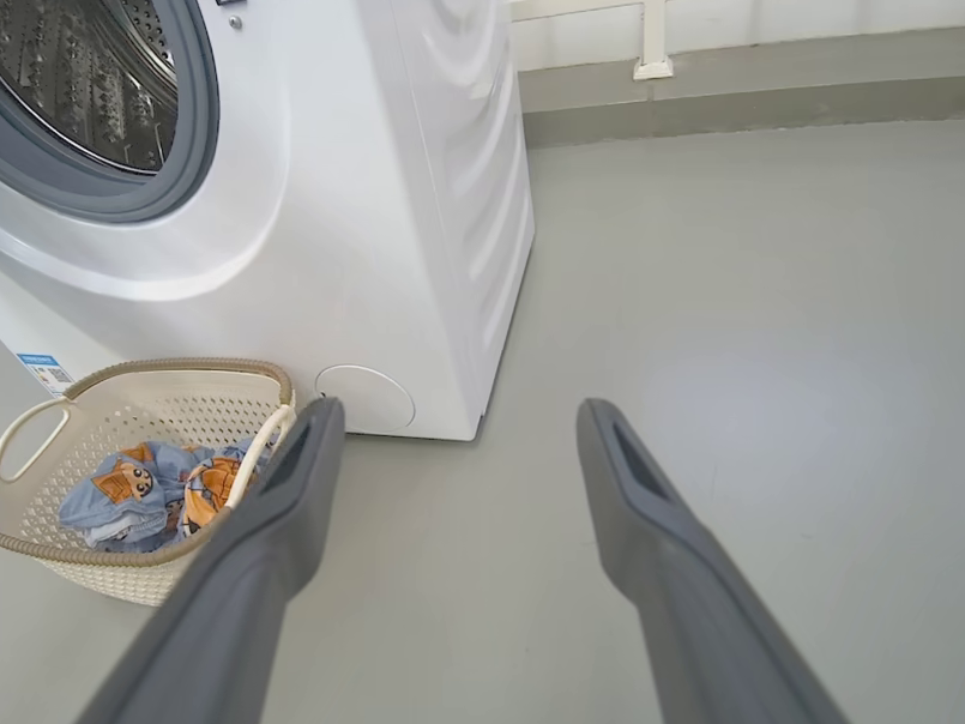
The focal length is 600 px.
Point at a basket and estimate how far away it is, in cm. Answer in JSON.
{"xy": [204, 403], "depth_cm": 63.1}
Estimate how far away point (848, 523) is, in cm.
47.1
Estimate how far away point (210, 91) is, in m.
0.424
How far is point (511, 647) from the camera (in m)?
0.450
